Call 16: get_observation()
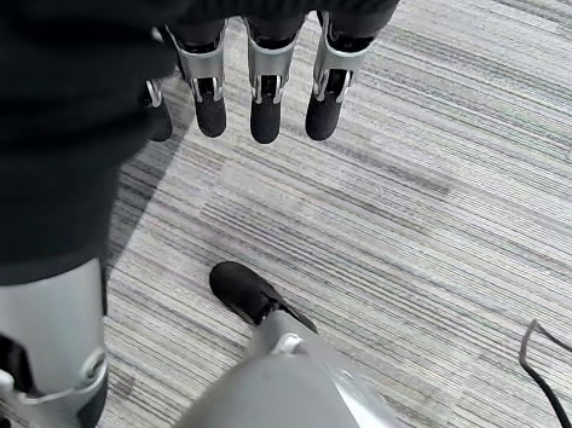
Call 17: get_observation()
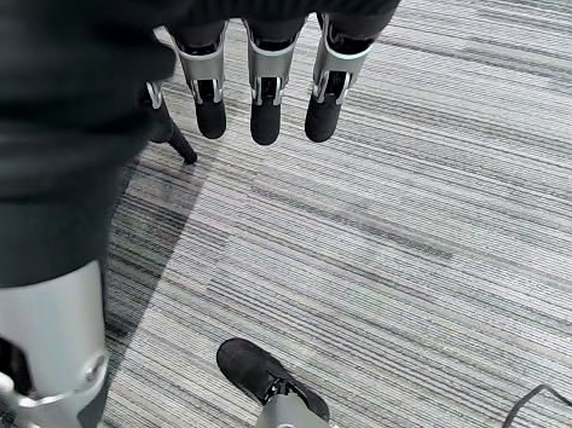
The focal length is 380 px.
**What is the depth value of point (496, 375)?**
52.5 cm

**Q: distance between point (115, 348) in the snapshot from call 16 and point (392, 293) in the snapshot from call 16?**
41.4 cm

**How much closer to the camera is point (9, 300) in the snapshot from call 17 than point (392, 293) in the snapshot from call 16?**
50.5 cm

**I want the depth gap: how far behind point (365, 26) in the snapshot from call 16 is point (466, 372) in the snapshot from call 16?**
43.4 cm

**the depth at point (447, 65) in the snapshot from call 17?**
67.4 cm

